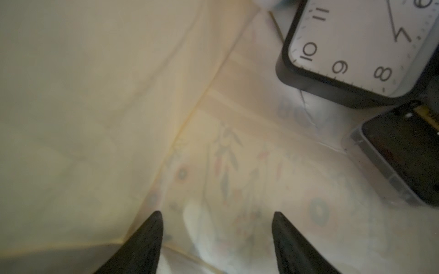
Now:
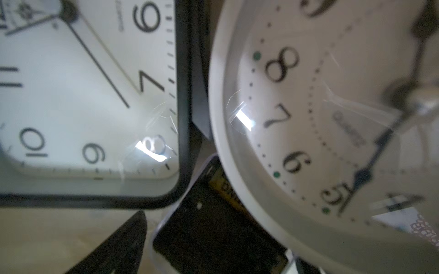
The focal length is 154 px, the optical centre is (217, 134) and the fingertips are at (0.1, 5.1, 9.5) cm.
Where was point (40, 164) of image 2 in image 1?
[304, 64]
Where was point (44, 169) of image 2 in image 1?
[304, 67]
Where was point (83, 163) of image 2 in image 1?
[330, 70]
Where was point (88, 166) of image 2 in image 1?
[331, 73]
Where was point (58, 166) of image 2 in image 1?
[313, 68]
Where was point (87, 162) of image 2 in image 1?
[332, 71]
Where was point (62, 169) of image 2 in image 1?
[314, 71]
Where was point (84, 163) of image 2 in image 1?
[330, 71]
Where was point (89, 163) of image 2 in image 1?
[333, 72]
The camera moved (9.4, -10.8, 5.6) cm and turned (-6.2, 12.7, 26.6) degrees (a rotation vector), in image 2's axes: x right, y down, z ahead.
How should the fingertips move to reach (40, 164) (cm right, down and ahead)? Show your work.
In image 1: (304, 64)
Lens distortion: small
Without the rotation = (304, 64) rotated by (6.2, -12.7, -26.6) degrees = (226, 25)
Disparity in x = 226 - 40 = 186 px
Pixels from centre = 226 - 217 = 9 px
Depth = (focal length · move right - pixels from centre · move ahead) / disparity = (154 · 9.4 - 9 · 5.6) / 186 = (1447.6 - 50.4) / 186 = 1397.2 / 186 = 7.5 cm
Right of the camera = (x - centre x) · depth / focal length = (40 - 217) · 7.5 / 154 = -8.6 cm
Down from the camera = (y - centre y) · depth / focal length = (164 - 134) · 7.5 / 154 = 1.5 cm
From the fingertips = (right, down, depth) - fingertips = (-8.6, 1.5, 7.5) - (0.1, 5.1, 9.5) = (-8.7, -3.6, -2.0) cm
Between the fingers? no
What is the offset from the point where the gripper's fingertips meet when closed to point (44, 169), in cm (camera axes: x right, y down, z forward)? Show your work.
In image 1: (304, 67)
Lens distortion: small
Without the rotation = (304, 67) rotated by (6.2, -12.7, -26.6) degrees = (227, 28)
Disparity in x = 227 - 44 = 183 px
Pixels from centre = 227 - 217 = 10 px
Depth = (focal length · move right - pixels from centre · move ahead) / disparity = (154 · 9.4 - 10 · 5.6) / 183 = (1447.6 - 56) / 183 = 1391.6 / 183 = 7.6 cm
Right of the camera = (x - centre x) · depth / focal length = (44 - 217) · 7.6 / 154 = -8.5 cm
Down from the camera = (y - centre y) · depth / focal length = (169 - 134) · 7.6 / 154 = 1.7 cm
From the fingertips = (right, down, depth) - fingertips = (-8.5, 1.7, 7.6) - (0.1, 5.1, 9.5) = (-8.6, -3.4, -1.9) cm
Between the fingers? no
